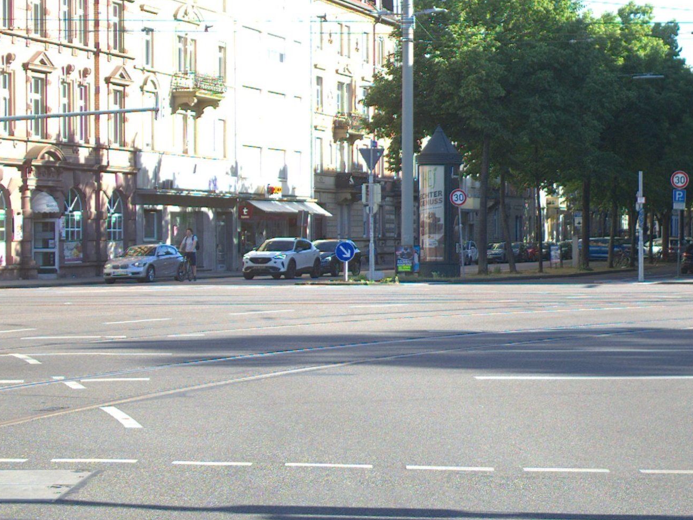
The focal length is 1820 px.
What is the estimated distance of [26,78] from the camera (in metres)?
67.6

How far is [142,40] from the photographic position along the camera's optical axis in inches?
2995

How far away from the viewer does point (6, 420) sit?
13.2 m

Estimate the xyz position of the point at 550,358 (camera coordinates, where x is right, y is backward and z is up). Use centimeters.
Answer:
(216, -1924, -103)

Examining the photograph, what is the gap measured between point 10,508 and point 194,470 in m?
1.74

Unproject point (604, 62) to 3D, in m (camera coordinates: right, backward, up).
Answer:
(9.79, -68.78, 7.44)

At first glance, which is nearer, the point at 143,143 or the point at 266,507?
the point at 266,507

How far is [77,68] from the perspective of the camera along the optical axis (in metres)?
71.2

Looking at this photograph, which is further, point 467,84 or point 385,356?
point 467,84

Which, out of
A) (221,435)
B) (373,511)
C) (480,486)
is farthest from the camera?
(221,435)

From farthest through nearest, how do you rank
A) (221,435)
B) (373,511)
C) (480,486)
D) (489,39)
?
(489,39) → (221,435) → (480,486) → (373,511)

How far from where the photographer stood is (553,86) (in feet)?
233

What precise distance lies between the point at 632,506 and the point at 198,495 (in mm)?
2318

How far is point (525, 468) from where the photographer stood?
36.1 ft

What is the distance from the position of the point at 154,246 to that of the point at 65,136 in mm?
5834

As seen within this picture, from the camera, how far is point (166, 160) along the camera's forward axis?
78.0m

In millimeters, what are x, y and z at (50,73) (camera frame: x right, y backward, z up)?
(-11132, -68828, 6974)

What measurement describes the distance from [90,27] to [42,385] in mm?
57264

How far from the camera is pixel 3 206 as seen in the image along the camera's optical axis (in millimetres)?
65578

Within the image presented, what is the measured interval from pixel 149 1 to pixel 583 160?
1988 centimetres

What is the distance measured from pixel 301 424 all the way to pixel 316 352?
21.4ft

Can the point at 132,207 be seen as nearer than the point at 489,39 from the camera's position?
No

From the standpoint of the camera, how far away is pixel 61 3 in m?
69.9
